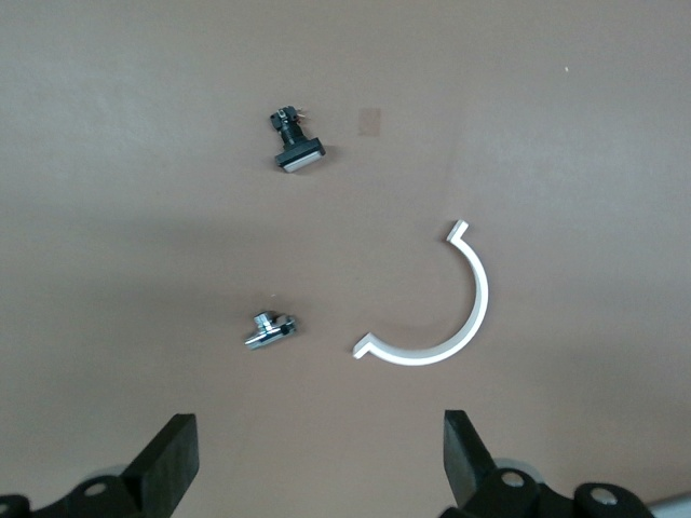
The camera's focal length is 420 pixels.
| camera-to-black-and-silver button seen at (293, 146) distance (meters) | 0.440 |
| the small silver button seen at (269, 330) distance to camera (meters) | 0.480 |
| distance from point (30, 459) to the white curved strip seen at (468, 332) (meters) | 0.575 |
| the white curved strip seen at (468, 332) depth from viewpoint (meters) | 0.470 |
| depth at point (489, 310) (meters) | 0.486 |
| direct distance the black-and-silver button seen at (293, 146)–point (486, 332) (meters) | 0.305 |
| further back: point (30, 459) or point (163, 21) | point (30, 459) |
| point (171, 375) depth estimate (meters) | 0.512 |
